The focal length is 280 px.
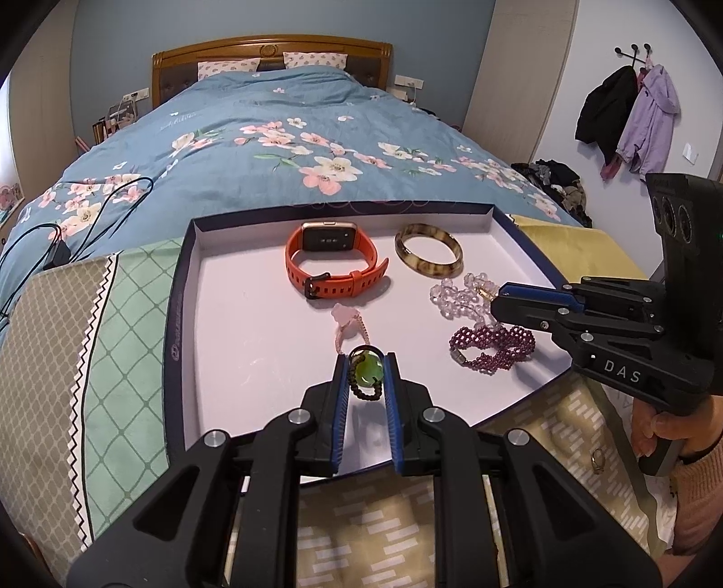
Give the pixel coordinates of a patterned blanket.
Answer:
(113,326)

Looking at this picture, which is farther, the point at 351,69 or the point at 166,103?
the point at 351,69

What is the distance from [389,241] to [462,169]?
604 mm

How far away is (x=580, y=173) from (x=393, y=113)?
123.6cm

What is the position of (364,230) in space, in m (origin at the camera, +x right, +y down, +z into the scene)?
(0.000, -0.053, 0.239)

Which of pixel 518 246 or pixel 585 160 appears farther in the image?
pixel 585 160

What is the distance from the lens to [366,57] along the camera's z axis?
1510 millimetres

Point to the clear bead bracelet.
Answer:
[456,299]

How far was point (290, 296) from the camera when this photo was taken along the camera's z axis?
18.3 centimetres

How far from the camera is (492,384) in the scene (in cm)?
15.9

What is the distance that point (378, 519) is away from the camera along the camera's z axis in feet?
0.326

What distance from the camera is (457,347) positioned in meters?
0.173

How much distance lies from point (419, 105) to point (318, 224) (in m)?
2.449

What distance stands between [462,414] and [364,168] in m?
0.492

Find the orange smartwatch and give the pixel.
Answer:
(332,267)

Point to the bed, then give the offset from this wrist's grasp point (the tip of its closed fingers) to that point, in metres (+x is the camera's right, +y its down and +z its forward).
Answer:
[271, 149], offset (-0.178, -0.306, 0.331)

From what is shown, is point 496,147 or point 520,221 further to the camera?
point 496,147

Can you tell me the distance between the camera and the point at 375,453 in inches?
4.84

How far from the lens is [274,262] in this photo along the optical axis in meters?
0.201

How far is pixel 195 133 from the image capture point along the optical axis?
555mm

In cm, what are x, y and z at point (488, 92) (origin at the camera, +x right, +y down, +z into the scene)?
(107.0, -172.5, 177.3)

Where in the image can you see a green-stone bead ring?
(367, 376)

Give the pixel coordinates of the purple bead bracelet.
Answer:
[490, 346]
